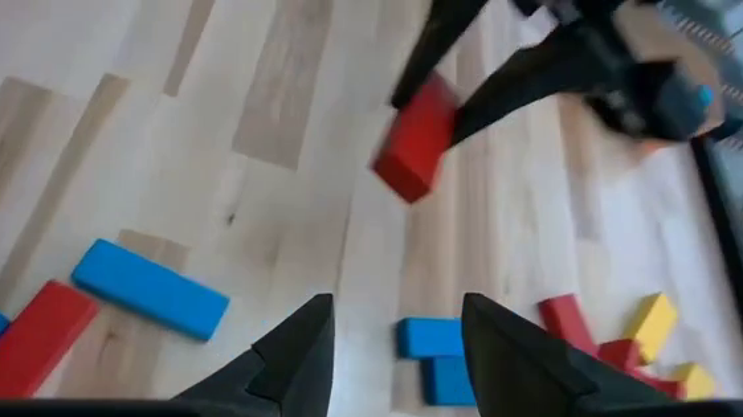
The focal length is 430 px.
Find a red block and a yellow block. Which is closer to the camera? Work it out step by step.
Red block: pixel (8, 375), depth ≈ 18.5 cm
Yellow block: pixel (656, 318), depth ≈ 37.3 cm
Comparison: 18.5 < 37.3
Closer to the camera: red block
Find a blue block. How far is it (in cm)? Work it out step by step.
Pixel: (123, 277)
Edge pixels: (82, 258), (219, 321)
Size in the image = √((219 - 82)² + (321 - 258)²) = 151 px
Physical size ≈ 7.4 cm
Depth = focal length × physical size / size in the image = 430 × 7.4 / 151 = 21.1 cm
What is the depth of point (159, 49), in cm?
29.5
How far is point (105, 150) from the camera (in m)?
0.254
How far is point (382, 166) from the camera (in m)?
0.168
